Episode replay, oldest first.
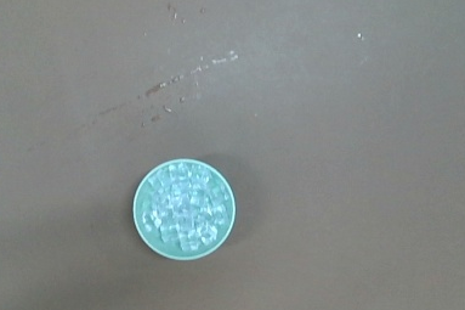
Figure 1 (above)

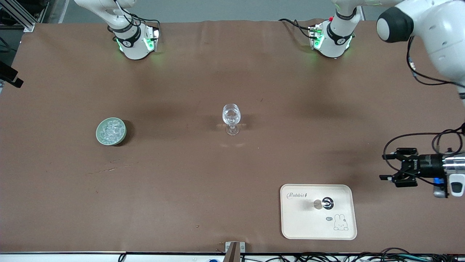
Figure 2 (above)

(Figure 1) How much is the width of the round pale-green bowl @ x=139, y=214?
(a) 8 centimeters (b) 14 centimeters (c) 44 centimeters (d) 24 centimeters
b
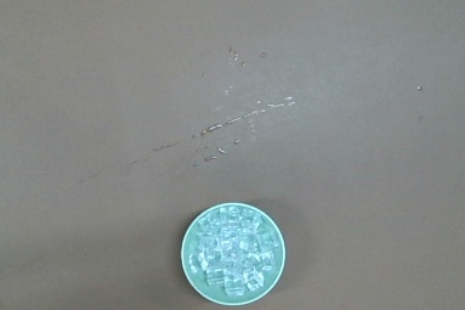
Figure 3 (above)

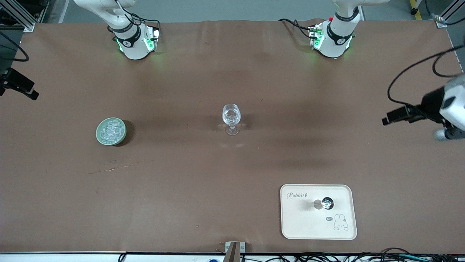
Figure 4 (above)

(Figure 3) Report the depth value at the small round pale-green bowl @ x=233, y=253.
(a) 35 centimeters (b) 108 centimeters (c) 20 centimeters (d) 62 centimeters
d
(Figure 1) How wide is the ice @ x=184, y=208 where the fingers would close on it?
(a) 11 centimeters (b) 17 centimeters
a
